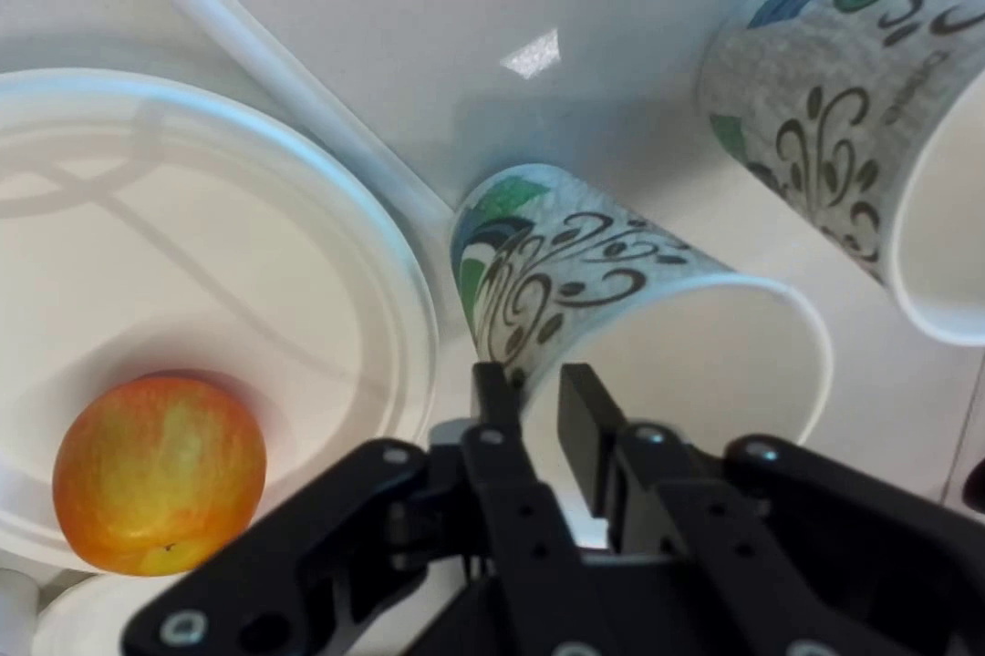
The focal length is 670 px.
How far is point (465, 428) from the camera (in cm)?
14.4
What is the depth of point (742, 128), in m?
0.205
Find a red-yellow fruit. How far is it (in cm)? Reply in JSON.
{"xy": [159, 476], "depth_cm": 23.2}
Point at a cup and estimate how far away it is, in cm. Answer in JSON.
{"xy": [847, 89], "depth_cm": 16.2}
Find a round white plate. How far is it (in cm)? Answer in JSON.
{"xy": [86, 618], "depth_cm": 33.8}
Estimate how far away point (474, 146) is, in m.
0.238
